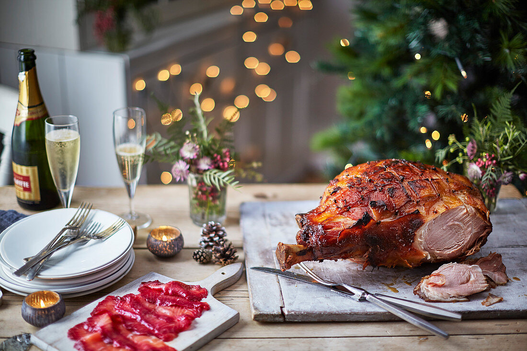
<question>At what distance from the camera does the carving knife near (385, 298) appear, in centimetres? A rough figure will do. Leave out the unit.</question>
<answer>96</answer>
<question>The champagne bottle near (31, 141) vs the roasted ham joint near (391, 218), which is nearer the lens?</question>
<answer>roasted ham joint</answer>
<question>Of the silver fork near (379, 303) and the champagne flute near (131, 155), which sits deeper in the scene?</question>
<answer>champagne flute</answer>
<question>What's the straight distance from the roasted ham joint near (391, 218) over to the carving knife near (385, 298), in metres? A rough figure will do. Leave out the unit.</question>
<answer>0.13</answer>
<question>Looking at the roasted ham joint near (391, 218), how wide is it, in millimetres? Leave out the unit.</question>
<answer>166</answer>
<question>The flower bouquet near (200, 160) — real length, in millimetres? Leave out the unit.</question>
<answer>246</answer>
